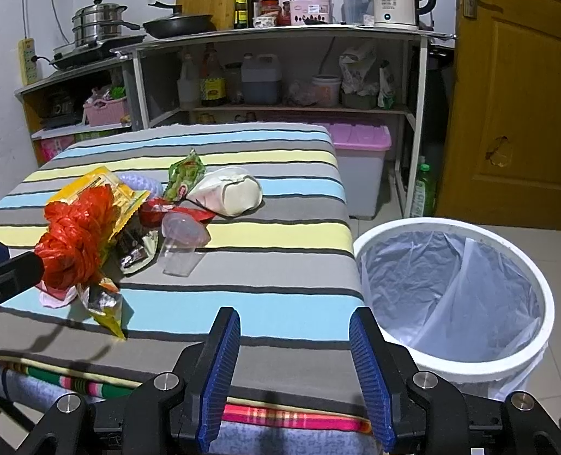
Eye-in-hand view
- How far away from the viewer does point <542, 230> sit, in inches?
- Its depth is about 45.9 in.
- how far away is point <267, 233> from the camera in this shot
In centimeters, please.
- Its depth is about 32.9 cm.
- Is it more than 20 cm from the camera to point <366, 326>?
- no
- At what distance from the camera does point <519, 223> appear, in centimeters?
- About 116.7 cm.
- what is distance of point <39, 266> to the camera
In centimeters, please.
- The camera is 15.5 cm from point <39, 266>.
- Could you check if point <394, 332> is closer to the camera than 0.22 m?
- no
